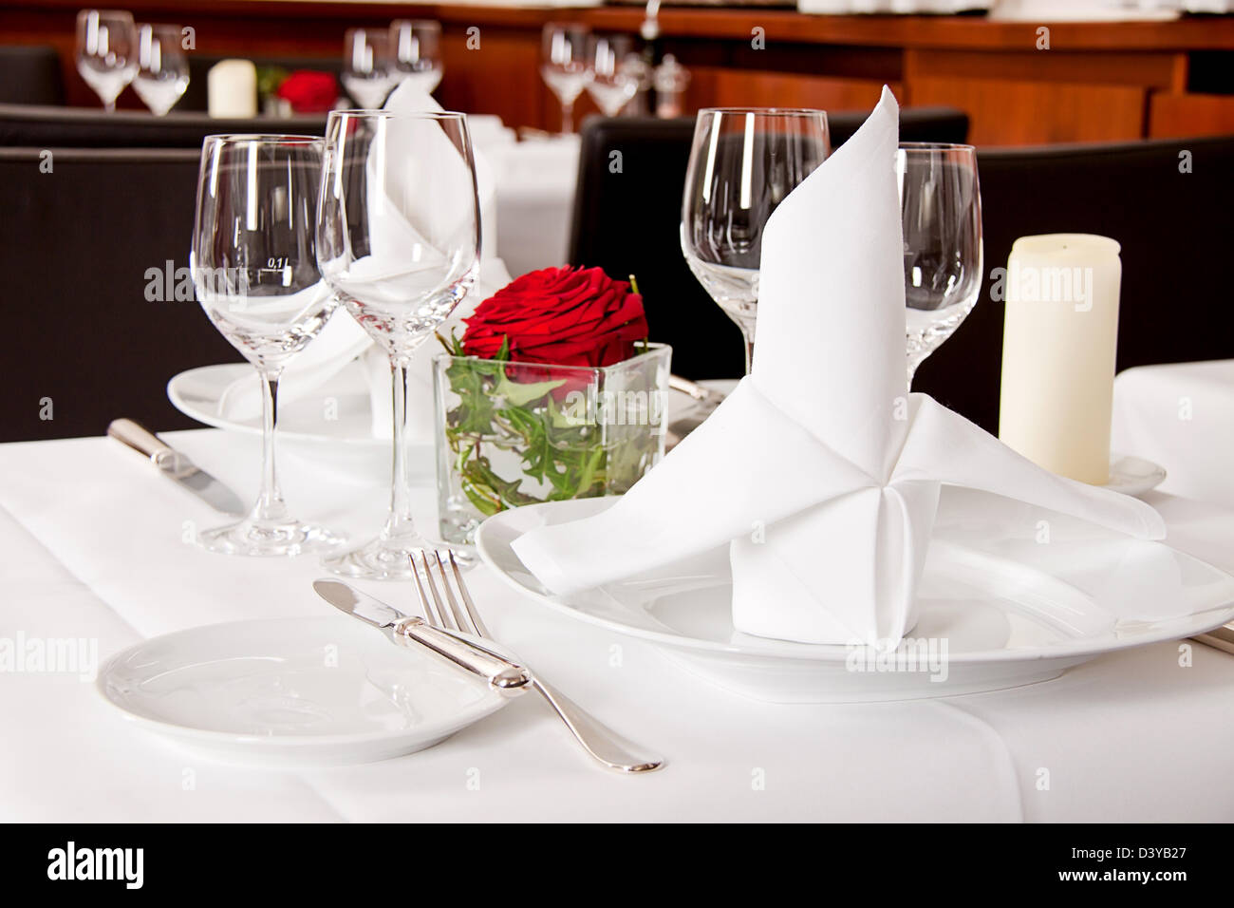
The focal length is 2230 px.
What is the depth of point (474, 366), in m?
1.036
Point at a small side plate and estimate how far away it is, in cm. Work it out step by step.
Location: (294, 693)
Opposite edges: (98, 682), (505, 701)
Size in the image = √((505 - 98)² + (701 - 682)²) = 407 px
Real size ≈ 15.6 cm
Depth = focal length · real size / size in the image = 2230 · 15.6 / 407 = 85.5 cm
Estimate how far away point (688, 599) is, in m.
0.930
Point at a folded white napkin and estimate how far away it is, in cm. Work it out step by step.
Location: (819, 436)
Opposite edges: (736, 624), (893, 101)
Size in the image = √((893 - 736)² + (624 - 101)²) = 546 px
Real size ≈ 21.7 cm
Depth = focal length · real size / size in the image = 2230 · 21.7 / 546 = 88.6 cm
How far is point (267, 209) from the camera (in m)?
1.044
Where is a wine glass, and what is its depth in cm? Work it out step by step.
Location: (399, 270)
Opposite edges: (391, 577), (402, 114)
Size in the image = √((402 - 391)² + (577 - 114)²) = 463 px
Real size ≈ 20.7 cm
Depth = focal length · real size / size in the image = 2230 · 20.7 / 463 = 99.7 cm
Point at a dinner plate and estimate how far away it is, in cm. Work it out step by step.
Location: (315, 425)
Opposite edges: (172, 401), (735, 386)
Size in the image = √((735 - 172)² + (401 - 386)²) = 563 px
Real size ≈ 31.6 cm
Depth = focal length · real size / size in the image = 2230 · 31.6 / 563 = 125.2 cm
